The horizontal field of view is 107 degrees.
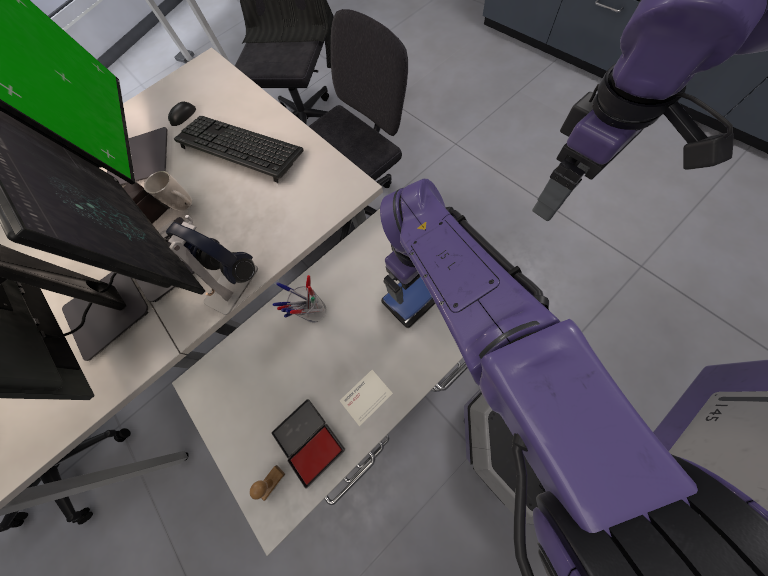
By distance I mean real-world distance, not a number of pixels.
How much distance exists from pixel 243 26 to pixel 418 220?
11.182 feet

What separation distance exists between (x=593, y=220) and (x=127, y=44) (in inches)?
159.72

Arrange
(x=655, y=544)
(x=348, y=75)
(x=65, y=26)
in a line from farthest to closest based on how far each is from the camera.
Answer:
(x=65, y=26)
(x=348, y=75)
(x=655, y=544)

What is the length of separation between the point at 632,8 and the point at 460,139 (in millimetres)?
1029

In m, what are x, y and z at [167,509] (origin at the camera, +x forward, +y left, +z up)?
(1.255, 0.954, -0.976)

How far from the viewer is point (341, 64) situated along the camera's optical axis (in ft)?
3.770

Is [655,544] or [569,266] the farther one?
[569,266]

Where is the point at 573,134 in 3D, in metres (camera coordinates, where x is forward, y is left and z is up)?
(0.311, -0.207, 0.168)

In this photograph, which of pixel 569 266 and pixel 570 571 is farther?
pixel 569 266

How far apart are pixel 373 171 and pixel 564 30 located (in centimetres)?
172.7

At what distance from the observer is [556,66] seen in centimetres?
192.5

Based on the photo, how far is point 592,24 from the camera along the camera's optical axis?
1661 millimetres

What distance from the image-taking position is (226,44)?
2.458 m

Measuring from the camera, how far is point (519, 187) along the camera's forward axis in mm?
1626

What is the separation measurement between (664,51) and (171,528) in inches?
76.85

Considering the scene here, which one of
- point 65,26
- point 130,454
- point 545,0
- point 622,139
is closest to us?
point 622,139

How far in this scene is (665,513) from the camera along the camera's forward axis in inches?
4.65

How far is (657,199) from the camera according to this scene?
59.23 inches

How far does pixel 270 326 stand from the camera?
0.761m

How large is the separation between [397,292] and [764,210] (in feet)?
7.005

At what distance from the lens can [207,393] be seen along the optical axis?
0.717 meters

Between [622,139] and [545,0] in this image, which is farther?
[545,0]

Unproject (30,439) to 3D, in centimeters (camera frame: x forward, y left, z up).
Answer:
(67.6, 84.0, -36.0)
